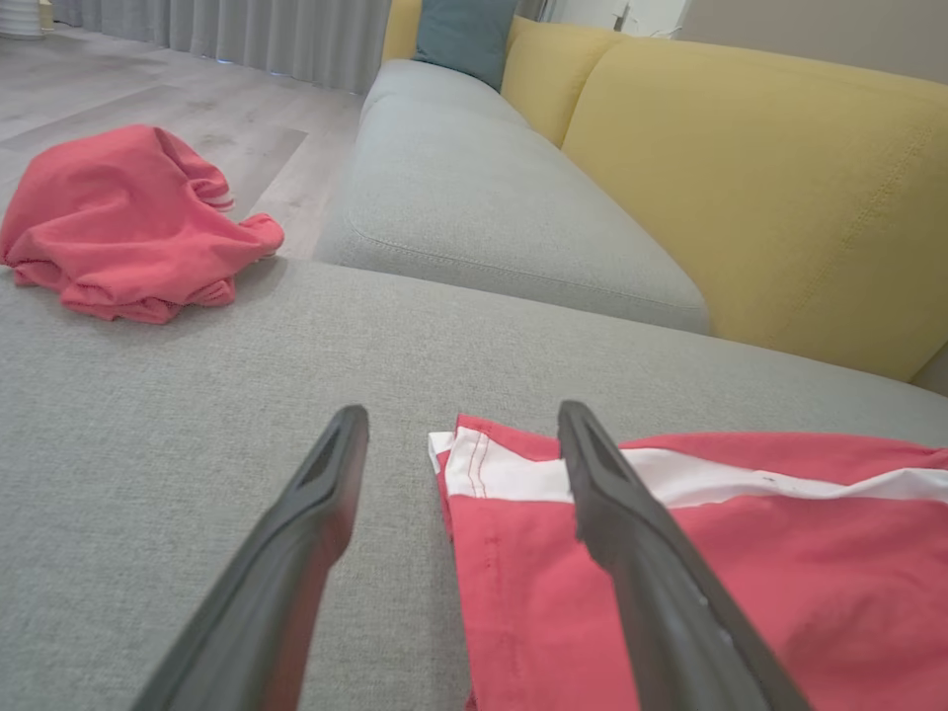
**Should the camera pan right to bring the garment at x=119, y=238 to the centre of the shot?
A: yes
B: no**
B

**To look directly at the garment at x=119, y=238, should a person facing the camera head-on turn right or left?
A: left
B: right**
B

